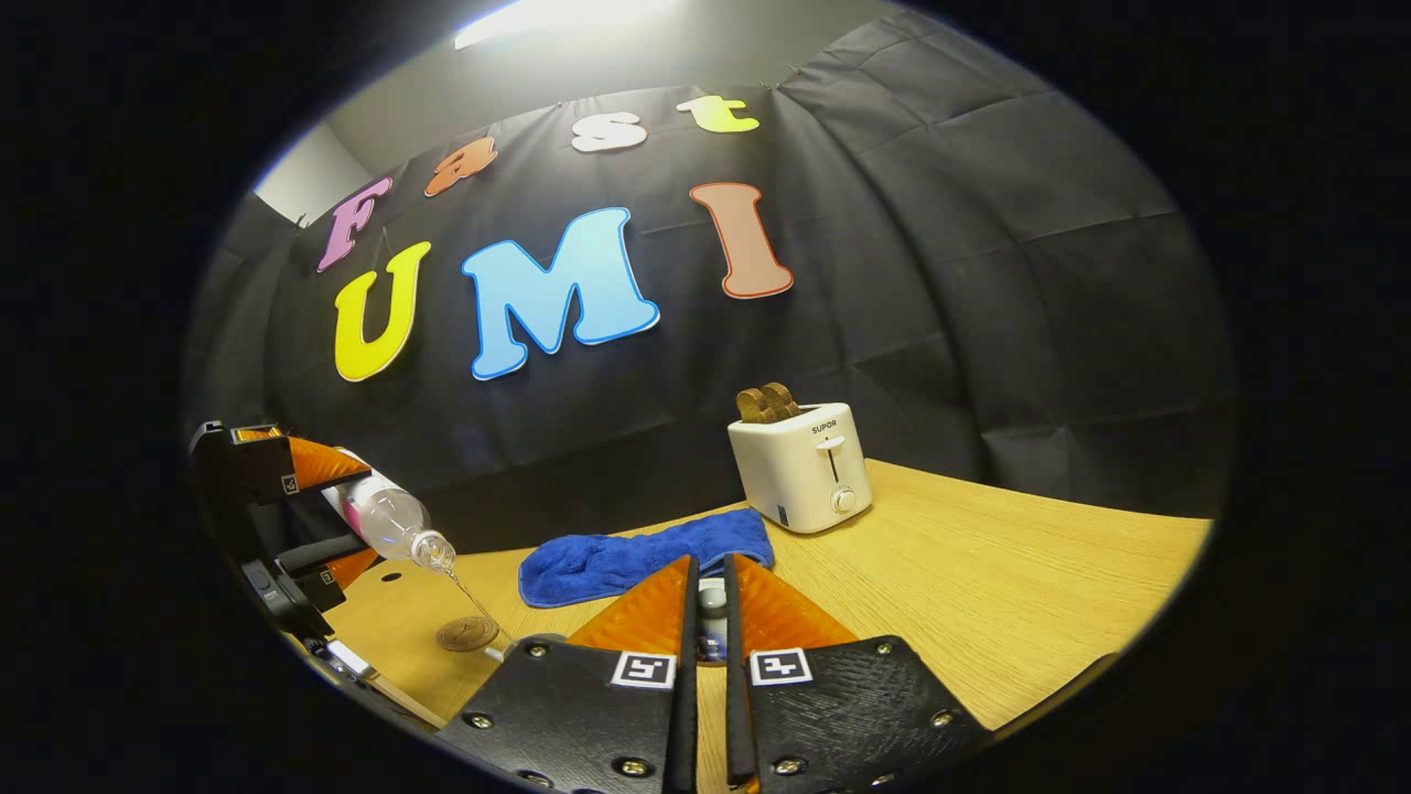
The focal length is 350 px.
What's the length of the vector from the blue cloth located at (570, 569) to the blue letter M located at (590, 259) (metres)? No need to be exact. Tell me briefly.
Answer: Best guess: 0.64 m.
